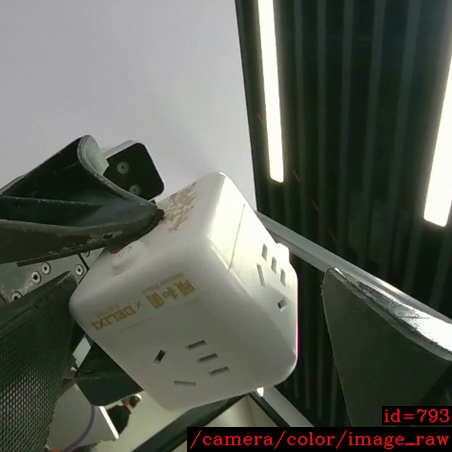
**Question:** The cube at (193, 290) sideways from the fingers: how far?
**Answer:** 0.1 in left

